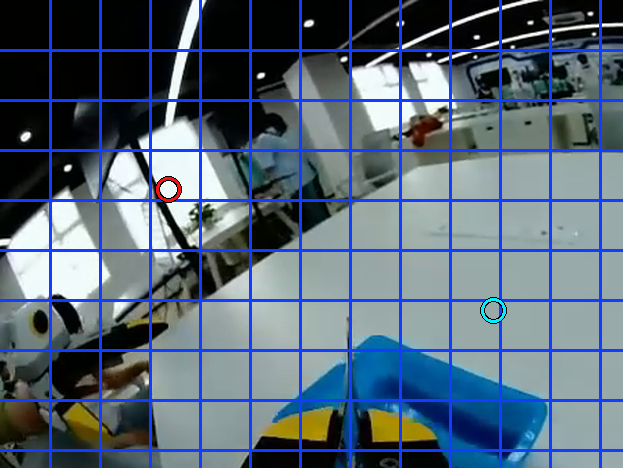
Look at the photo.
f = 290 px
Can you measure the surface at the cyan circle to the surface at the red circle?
416 cm.
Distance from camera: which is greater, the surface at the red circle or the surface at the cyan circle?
The surface at the red circle.
